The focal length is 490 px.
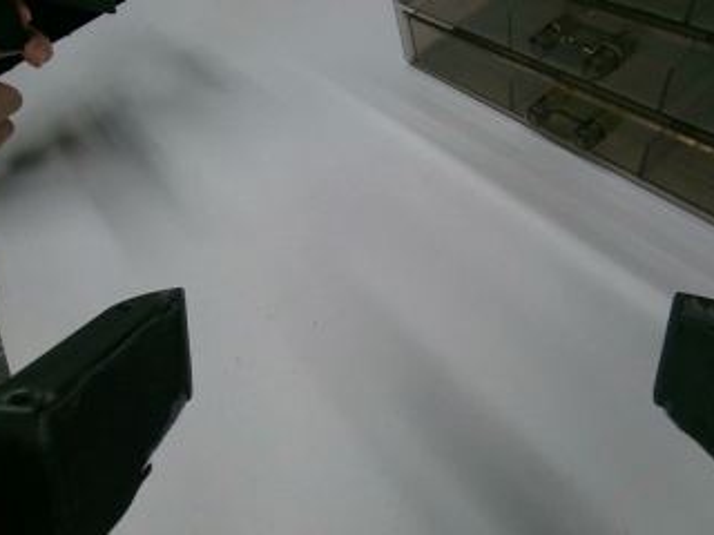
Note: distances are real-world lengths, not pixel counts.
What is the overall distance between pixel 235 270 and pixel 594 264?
164 mm

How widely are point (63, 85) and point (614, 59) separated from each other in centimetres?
42.2

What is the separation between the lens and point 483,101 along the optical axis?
0.253 m

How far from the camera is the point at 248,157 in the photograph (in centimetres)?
28.9

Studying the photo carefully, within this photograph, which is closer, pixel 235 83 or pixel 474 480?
pixel 474 480

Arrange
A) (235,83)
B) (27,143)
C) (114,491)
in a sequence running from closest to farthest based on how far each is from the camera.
(114,491), (235,83), (27,143)

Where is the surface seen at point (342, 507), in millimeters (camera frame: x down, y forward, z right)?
(84, 169, -5)

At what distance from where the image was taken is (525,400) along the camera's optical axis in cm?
16.9

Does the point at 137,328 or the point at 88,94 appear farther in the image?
the point at 88,94

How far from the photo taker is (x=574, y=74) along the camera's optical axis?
0.193 m

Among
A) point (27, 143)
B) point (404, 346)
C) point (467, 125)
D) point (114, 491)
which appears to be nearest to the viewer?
point (114, 491)

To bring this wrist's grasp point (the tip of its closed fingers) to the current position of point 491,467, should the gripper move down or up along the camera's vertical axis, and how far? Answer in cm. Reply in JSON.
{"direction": "down", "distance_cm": 6.0}

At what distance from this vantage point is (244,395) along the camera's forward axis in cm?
20.4

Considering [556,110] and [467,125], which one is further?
[467,125]

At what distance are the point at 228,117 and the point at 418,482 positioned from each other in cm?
25.1

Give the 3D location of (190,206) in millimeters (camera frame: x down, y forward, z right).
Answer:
(-35, 280, -95)

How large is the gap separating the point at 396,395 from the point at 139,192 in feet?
0.693

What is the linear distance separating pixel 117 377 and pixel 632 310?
17.1 cm

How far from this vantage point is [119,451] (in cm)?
6.9

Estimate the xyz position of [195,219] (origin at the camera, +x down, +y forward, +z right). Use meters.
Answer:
(-0.027, 0.273, -0.090)

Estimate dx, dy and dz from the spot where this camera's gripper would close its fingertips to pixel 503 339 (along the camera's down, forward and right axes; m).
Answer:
(0.021, 0.071, 0.043)

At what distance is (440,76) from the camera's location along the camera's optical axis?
0.892 feet

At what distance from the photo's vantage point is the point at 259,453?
0.188 meters

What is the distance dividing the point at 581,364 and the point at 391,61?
0.215 meters

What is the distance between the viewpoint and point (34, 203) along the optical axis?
326mm

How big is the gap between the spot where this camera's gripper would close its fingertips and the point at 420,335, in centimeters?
8.6

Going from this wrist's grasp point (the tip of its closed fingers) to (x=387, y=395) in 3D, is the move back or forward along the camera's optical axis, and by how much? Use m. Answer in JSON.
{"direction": "forward", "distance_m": 0.074}
